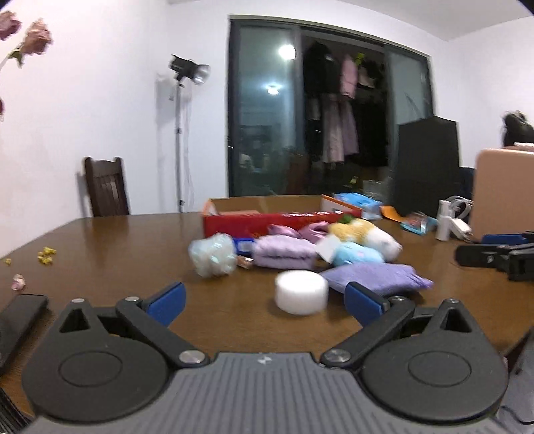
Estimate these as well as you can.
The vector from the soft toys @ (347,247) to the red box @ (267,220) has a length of 16.4 cm.
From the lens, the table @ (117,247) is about 47.1 cm away.
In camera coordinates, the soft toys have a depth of 36.4 cm.
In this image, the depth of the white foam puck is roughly 26.4 cm.
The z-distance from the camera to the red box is 46.8 cm.
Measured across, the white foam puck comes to 6.2 cm.
